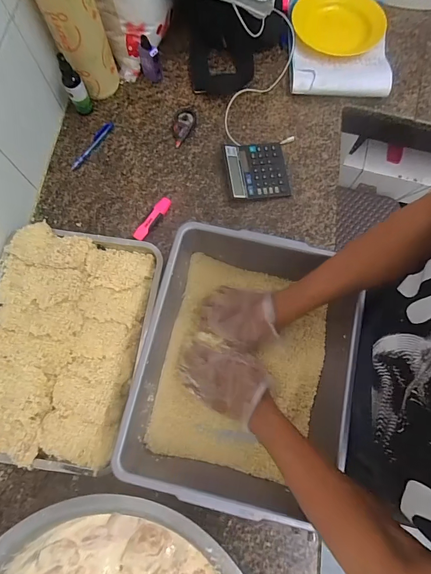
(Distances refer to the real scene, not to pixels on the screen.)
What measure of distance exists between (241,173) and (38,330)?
47.6 centimetres

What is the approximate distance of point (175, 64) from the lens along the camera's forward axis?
2.456ft

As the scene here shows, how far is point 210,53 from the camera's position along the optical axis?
72.0 cm

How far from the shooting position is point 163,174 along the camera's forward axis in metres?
0.69

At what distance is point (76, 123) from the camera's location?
710 mm

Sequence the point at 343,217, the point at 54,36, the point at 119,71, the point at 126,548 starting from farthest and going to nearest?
the point at 343,217 > the point at 119,71 > the point at 54,36 > the point at 126,548

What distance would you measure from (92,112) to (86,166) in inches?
5.31

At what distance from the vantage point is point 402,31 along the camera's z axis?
0.79 metres

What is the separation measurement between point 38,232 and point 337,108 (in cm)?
68.8

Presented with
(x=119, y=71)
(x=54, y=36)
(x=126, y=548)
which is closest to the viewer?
(x=126, y=548)

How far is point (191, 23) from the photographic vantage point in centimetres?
68.8

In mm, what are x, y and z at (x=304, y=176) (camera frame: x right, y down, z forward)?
(189, -234, 690)

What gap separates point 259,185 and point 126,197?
274 mm

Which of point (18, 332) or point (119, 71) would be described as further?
point (119, 71)

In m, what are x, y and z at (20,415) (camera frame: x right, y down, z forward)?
(-0.299, 0.198, 0.499)

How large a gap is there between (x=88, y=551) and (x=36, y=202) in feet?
2.02

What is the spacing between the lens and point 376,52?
73.7cm

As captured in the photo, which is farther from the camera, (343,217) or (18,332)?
(343,217)

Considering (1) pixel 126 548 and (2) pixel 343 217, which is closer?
(1) pixel 126 548

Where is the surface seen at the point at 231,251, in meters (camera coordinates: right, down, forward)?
(0.030, -0.065, 0.597)

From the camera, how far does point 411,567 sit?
25.8 cm

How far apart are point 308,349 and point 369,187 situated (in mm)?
663

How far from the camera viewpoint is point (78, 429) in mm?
510
